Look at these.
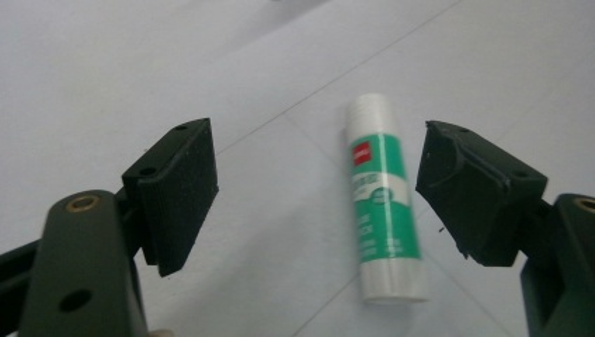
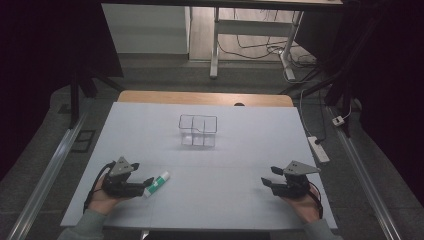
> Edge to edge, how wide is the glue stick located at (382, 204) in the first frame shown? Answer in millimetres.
I'd estimate 24 millimeters.
